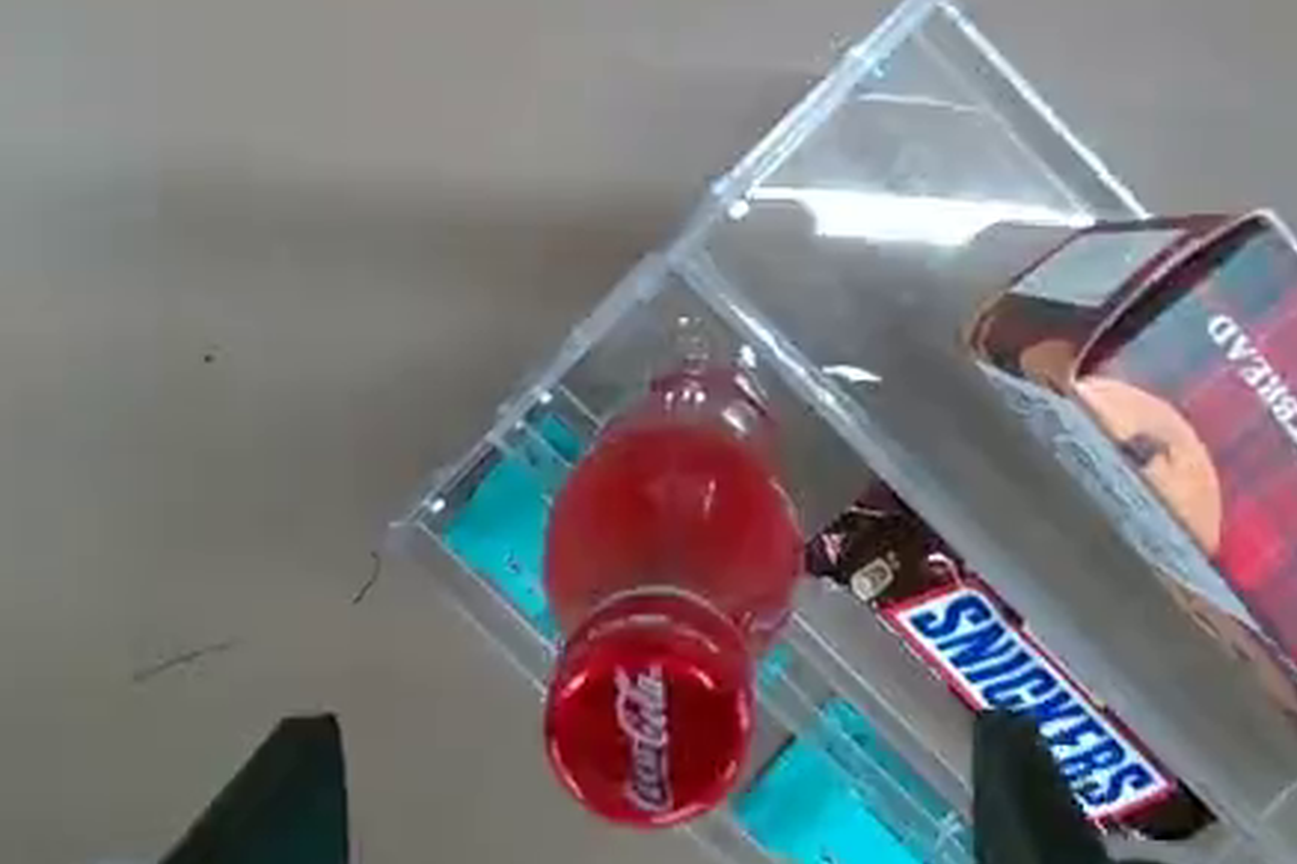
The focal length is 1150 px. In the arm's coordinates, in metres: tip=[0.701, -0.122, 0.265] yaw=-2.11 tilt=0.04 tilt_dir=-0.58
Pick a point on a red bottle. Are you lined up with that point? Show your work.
Red bottle: at (678, 547)
Spot straight below the gripper: (668, 725)
Offset right in the picture ≈ -0.001 m
Offset up in the picture ≈ 0.015 m
Picture right, in the arm's axes = (cos(yaw), sin(yaw)) = (cos(-2.11), sin(-2.11)) = (-0.513, -0.858)
Picture up, in the arm's axes = (-sin(yaw), cos(yaw)) = (0.858, -0.513)
Move = offset right × picture right + offset up × picture up = -0.001 × (-0.513, -0.858) + 0.015 × (0.858, -0.513) = (0.013, -0.007) m
New position = tip + move = (0.701, -0.122) + (0.013, -0.007) = (0.714, -0.129) m
Length of the move = √(0.013² + (-0.007)²) = 0.015 m
Lined up (within 0.02 m)? 0.015 < 0.02, so yes
